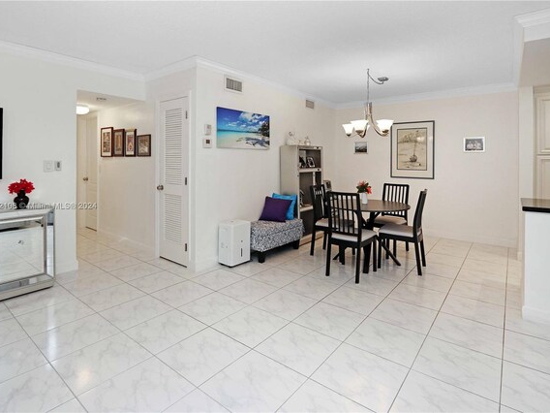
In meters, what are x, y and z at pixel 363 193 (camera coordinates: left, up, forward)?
(-1.17, 0.17, 4.27)

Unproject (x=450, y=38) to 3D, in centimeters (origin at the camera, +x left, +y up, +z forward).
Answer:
(-173, 165, 317)

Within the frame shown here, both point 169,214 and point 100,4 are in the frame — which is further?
point 169,214

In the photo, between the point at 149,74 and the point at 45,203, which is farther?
the point at 149,74

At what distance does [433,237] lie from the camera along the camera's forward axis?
567 cm

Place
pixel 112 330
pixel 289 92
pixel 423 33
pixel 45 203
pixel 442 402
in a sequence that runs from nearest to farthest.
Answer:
pixel 442 402 < pixel 112 330 < pixel 423 33 < pixel 45 203 < pixel 289 92

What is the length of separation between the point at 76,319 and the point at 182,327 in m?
0.91

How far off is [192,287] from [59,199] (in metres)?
1.90

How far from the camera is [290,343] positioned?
2357mm

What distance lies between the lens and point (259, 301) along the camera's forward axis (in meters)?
3.10

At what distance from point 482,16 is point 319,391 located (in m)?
3.17

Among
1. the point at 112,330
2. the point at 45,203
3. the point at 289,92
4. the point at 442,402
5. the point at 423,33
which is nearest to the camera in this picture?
the point at 442,402

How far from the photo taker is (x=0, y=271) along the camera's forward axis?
10.1ft

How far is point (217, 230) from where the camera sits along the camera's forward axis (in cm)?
423

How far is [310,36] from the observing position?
3153mm

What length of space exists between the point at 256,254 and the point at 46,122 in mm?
2911

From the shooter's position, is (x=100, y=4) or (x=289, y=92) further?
(x=289, y=92)

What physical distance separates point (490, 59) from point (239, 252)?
380cm

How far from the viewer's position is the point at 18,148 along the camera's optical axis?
3464 millimetres

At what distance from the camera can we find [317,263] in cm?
428

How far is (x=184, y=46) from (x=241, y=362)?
309 cm

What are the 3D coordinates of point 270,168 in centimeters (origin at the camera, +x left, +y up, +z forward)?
(6, 59, 503)

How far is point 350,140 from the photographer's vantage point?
6.52 meters
